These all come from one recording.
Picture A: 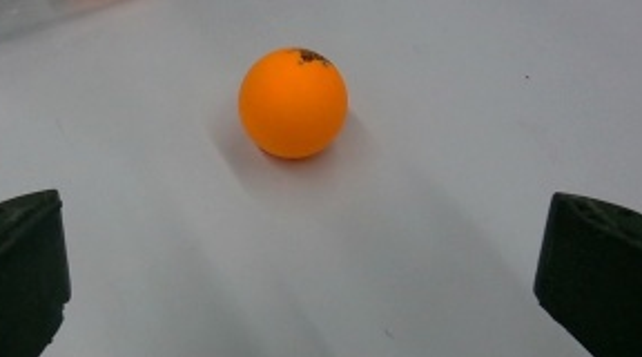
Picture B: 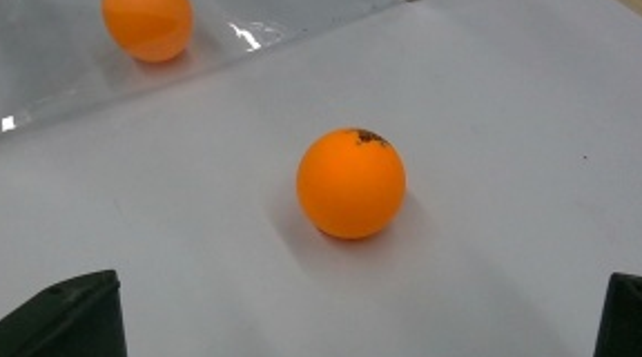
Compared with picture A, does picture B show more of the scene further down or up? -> Up
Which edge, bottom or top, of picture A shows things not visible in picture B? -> Bottom
